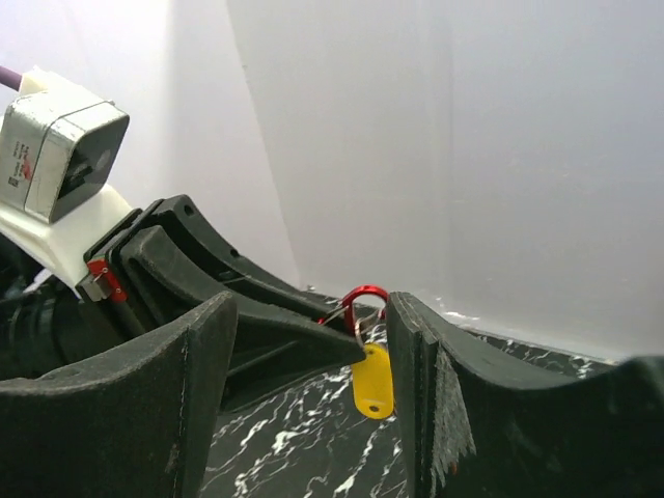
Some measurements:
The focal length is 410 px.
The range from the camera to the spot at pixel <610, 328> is 0.62 m.
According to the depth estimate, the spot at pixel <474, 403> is 0.07 m from the camera.
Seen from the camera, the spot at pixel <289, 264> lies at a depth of 1.00 m.
